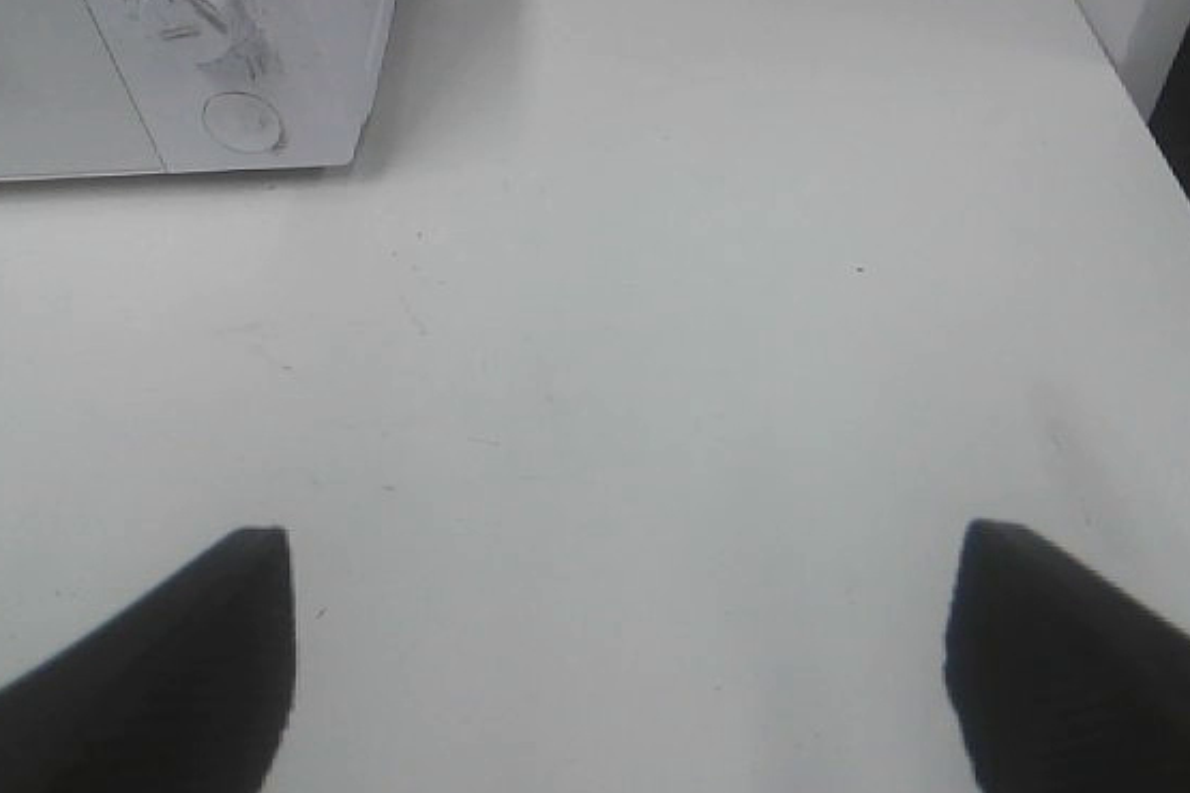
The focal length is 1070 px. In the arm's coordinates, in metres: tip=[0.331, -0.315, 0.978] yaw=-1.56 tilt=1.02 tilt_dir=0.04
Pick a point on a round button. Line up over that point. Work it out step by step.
Round button: pixel (243, 123)
Spot straight below the gripper: below the picture
Gap right in the picture ≈ -0.181 m
Gap up in the picture ≈ 0.336 m
Picture right, in the arm's axes = (cos(yaw), sin(yaw)) = (cos(-1.56), sin(-1.56)) = (0.011, -1.000)
Picture up, in the arm's axes = (-sin(yaw), cos(yaw)) = (1.000, 0.011)
Move = gap right × picture right + gap up × picture up = -0.181 × (0.011, -1.000) + 0.336 × (1.000, 0.011) = (0.334, 0.185) m
Goal = tip + move = (0.331, -0.315) + (0.334, 0.185) = (0.665, -0.130) m
Distance to move = √(0.334² + 0.185²) = 0.382 m
Lined up to begin with (within 0.02 m)? 0.382 ≥ 0.02, so no
